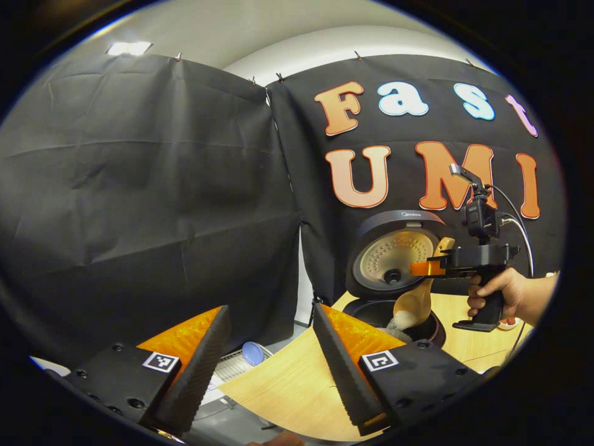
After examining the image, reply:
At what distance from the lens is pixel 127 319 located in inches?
14.22

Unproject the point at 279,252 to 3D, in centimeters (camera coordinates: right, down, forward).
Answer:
(-9.1, 17.7, 103.5)

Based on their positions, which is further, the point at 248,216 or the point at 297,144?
the point at 297,144

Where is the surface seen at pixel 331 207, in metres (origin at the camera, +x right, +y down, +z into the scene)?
(0.198, -0.096, 1.099)

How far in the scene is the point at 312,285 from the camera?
4.399 ft

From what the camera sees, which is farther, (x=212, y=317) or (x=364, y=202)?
(x=364, y=202)

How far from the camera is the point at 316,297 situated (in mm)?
1384

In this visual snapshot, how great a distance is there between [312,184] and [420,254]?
2.744ft

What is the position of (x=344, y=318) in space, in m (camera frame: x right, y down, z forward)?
(0.037, 0.076, 0.124)

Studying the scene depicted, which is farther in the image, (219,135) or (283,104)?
(283,104)

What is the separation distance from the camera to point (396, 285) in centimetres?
43.4

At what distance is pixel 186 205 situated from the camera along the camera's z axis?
22.89 inches

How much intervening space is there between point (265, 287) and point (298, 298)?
22.09 inches

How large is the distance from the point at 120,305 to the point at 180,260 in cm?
27.0

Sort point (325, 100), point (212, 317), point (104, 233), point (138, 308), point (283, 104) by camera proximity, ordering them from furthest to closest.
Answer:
point (283, 104)
point (325, 100)
point (138, 308)
point (104, 233)
point (212, 317)

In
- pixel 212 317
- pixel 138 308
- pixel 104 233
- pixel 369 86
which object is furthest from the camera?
pixel 369 86

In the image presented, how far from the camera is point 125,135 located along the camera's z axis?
378 millimetres

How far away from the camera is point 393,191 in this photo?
0.799 m

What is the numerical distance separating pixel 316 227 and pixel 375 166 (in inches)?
21.43

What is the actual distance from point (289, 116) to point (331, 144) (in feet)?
1.293

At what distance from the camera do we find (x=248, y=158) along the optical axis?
0.882 metres

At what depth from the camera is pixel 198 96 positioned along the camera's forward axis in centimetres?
62.4

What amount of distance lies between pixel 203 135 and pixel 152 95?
0.302m
